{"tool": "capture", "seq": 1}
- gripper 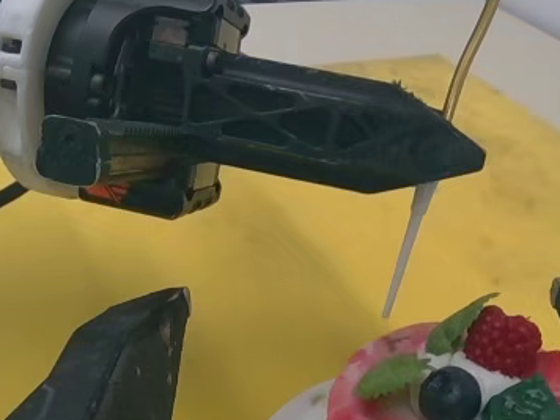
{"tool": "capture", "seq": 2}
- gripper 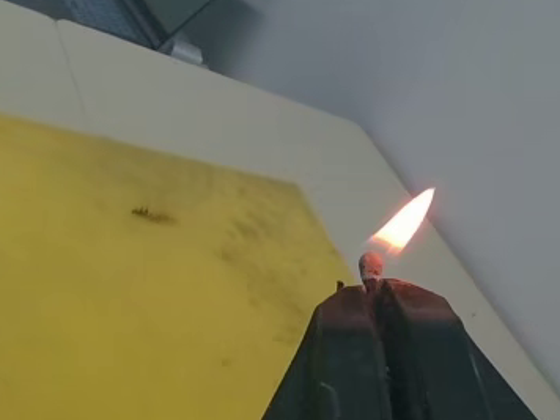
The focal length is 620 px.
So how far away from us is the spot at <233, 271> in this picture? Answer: About 15.2 in.
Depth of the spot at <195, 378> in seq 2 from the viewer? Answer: About 11.8 in.
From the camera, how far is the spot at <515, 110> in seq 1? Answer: About 18.5 in.
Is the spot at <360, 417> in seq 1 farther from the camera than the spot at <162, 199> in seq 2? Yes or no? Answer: No.
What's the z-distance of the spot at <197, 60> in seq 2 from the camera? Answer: About 36.9 in.
